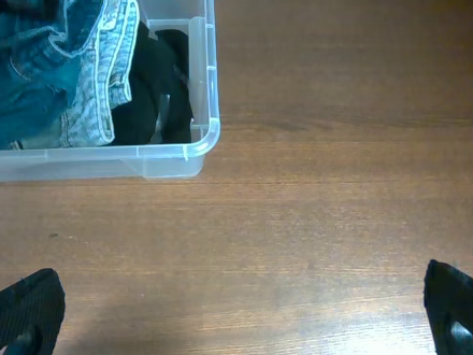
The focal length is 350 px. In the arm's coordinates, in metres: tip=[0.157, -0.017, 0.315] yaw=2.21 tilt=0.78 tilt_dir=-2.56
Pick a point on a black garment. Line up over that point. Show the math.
Black garment: pixel (158, 76)
Where the gripper would land: (212, 287)
Error right in the picture ≈ -0.067 m
Error up in the picture ≈ 0.222 m
Picture right, in the arm's axes = (cos(yaw), sin(yaw)) = (cos(2.21), sin(2.21)) = (-0.597, 0.803)
Picture up, in the arm's axes = (-sin(yaw), cos(yaw)) = (-0.803, -0.597)
Move = error right × picture right + error up × picture up = -0.067 × (-0.597, 0.803) + 0.222 × (-0.803, -0.597) = (-0.138, -0.186) m
Goal = tip + move = (0.157, -0.017) + (-0.138, -0.186) = (0.019, -0.203) m
Length of the move = √((-0.138)² + (-0.186)²) = 0.232 m
Already lined up (within 0.02 m)? 0.232 ≥ 0.02, so no
